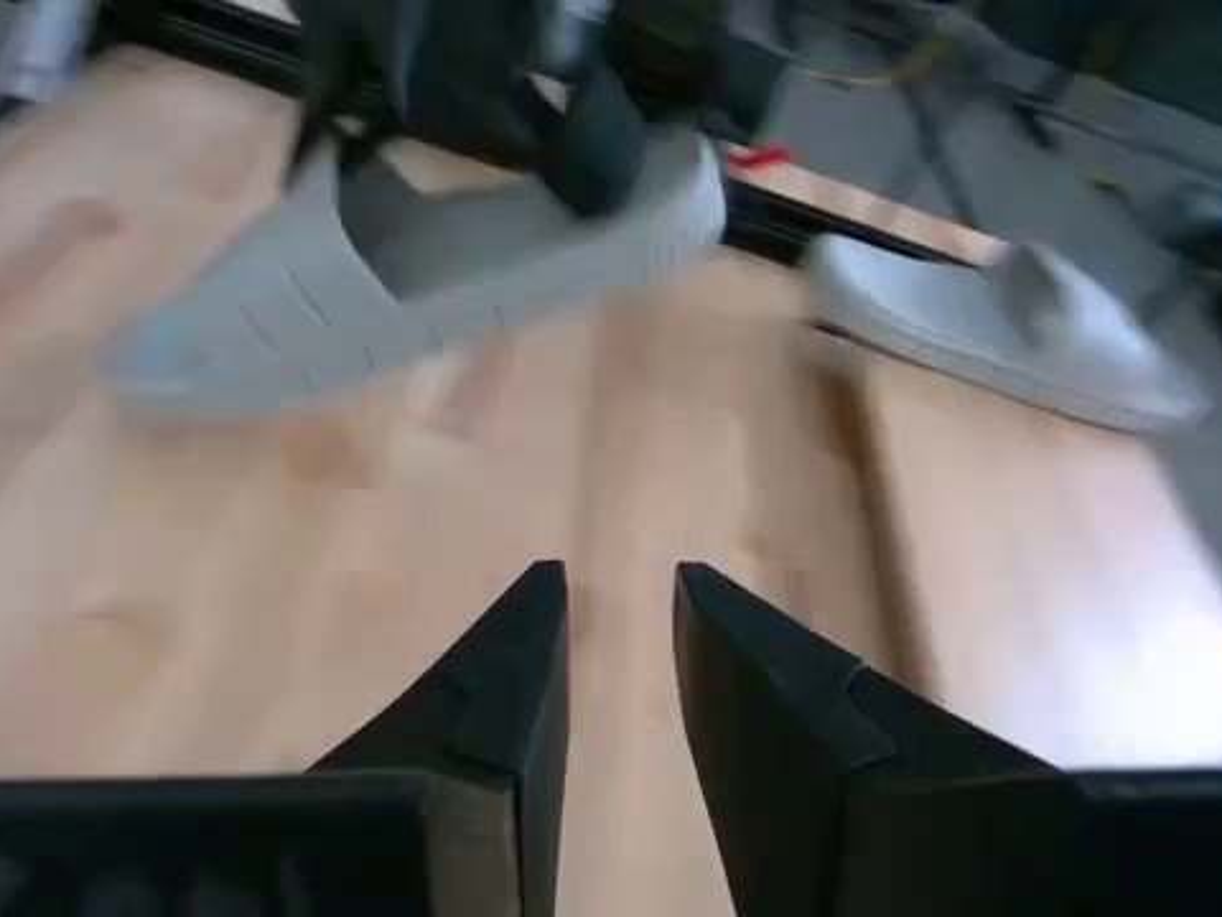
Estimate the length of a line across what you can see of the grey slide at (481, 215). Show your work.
Real size ≈ 25.5 cm
Edges: (107, 342), (703, 140)
Apparent size = √((703 - 107)² + (342 - 140)²) = 629 px
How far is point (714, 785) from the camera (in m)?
0.088
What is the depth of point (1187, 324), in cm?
309.0
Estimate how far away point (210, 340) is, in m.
0.317
